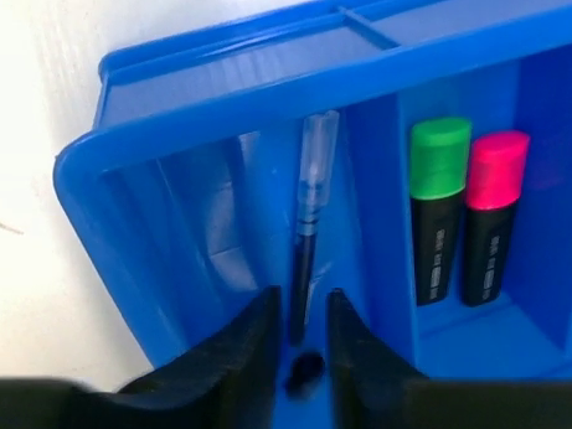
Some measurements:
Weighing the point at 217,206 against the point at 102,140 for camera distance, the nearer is the point at 102,140.
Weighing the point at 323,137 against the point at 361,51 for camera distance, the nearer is the point at 361,51.
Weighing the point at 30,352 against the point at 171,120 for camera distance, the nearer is the point at 171,120.
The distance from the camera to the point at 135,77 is 161 millimetres.
